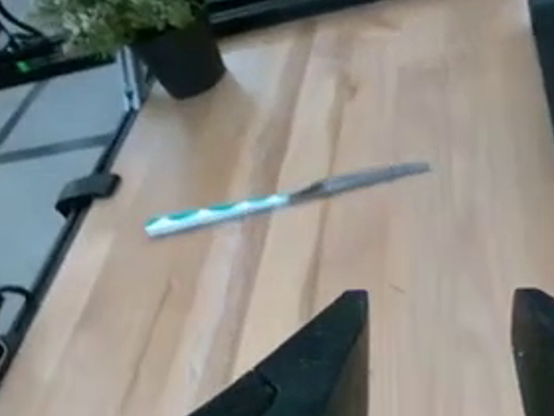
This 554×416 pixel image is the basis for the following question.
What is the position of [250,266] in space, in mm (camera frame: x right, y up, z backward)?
(-17, -42, -469)

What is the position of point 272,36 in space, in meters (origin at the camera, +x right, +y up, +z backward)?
(-0.003, 0.186, -0.705)

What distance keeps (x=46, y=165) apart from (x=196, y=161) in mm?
2034

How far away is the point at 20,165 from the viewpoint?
254.9 centimetres

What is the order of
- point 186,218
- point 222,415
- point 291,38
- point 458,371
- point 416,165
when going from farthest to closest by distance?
point 291,38 > point 186,218 > point 416,165 > point 458,371 > point 222,415

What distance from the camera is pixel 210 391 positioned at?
0.405m

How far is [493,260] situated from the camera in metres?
0.386

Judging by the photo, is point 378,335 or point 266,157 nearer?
point 378,335

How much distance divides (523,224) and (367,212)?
0.113m

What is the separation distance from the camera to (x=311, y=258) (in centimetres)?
45.0

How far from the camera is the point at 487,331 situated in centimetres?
35.5

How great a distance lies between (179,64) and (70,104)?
7.489 feet

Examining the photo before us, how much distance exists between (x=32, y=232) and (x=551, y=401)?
2.257 m

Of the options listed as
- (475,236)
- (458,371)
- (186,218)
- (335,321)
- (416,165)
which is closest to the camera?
(335,321)

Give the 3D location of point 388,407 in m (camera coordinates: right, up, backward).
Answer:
(0.062, -0.110, -0.348)

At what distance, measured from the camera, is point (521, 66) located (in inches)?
20.00

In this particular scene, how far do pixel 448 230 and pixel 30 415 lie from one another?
0.302 metres

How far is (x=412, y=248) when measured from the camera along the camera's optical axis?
419 mm

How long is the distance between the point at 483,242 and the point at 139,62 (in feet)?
1.453

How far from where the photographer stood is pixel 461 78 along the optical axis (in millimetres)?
528

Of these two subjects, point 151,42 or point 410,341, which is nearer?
point 410,341

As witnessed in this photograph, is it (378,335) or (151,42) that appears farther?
(151,42)

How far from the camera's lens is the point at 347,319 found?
90 mm
